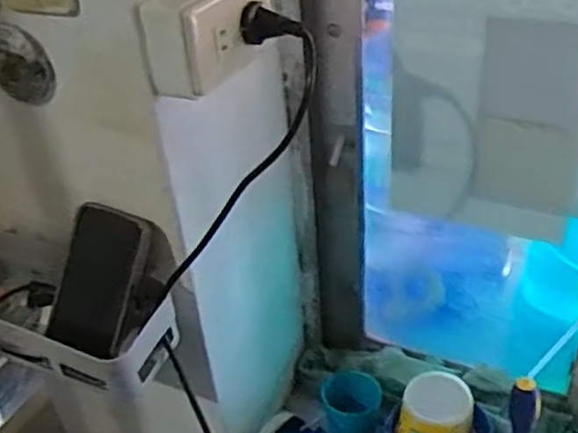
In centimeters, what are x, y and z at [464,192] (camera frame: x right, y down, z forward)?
(19.7, -2.6, 79.9)

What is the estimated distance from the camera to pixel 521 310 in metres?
0.920

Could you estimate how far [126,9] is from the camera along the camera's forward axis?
0.552m

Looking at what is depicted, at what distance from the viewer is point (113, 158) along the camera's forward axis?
0.658 m

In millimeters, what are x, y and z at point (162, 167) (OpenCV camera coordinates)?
(-113, -43, 638)

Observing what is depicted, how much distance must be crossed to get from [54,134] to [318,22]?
293mm

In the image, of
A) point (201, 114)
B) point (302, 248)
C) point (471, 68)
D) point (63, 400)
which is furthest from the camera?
point (63, 400)

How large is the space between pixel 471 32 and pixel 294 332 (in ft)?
1.445

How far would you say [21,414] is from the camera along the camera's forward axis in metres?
0.954

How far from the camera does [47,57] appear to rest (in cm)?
60.6

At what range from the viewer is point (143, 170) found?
0.651 m

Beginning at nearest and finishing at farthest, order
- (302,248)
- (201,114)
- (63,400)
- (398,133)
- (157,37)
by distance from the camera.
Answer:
(157,37), (201,114), (398,133), (302,248), (63,400)

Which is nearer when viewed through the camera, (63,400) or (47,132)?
(47,132)

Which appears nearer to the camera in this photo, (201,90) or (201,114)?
(201,90)

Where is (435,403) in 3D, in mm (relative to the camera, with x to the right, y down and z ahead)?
(167, 215, 798)

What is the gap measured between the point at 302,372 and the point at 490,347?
25.7cm

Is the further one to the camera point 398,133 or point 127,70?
point 398,133

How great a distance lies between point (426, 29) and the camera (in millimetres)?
713

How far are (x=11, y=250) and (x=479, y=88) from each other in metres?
0.532

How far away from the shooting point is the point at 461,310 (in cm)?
87.1

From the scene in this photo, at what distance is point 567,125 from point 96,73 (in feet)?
1.475

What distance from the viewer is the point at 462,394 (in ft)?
2.580

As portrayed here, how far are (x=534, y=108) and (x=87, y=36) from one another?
42.9cm
